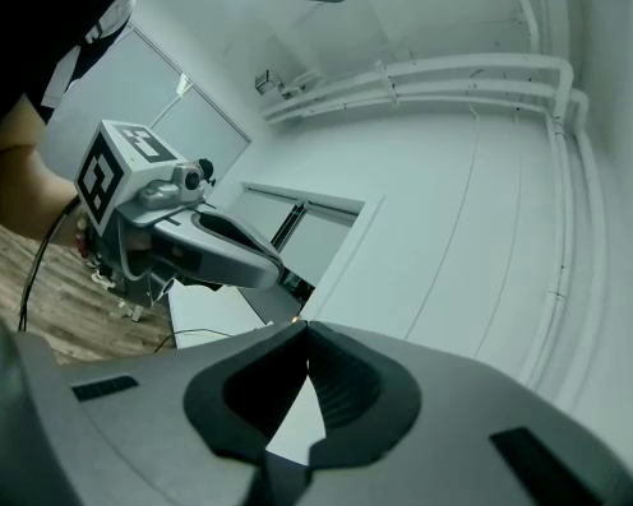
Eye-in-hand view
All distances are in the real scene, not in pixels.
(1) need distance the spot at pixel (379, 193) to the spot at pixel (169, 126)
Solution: 296.3cm
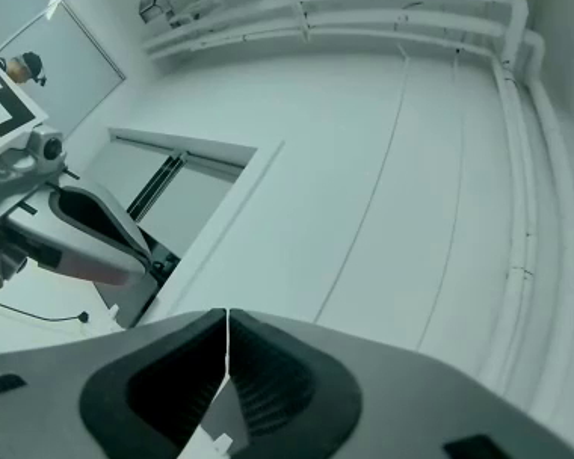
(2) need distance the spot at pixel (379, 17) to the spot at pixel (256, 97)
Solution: 97.8cm
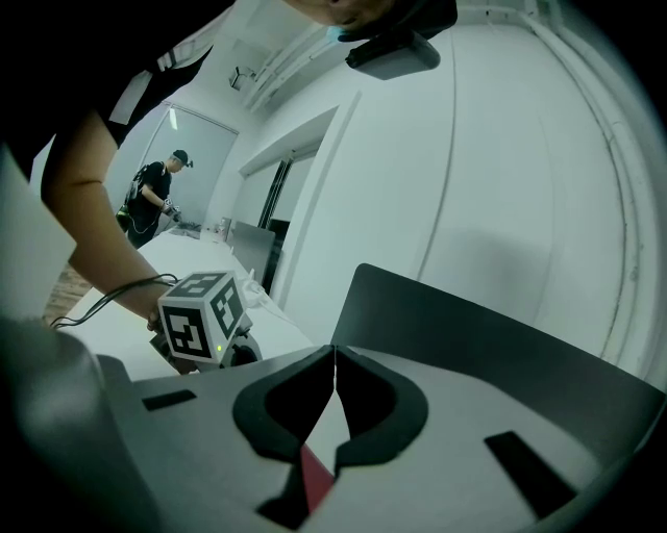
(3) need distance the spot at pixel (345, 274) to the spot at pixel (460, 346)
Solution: 38.6cm
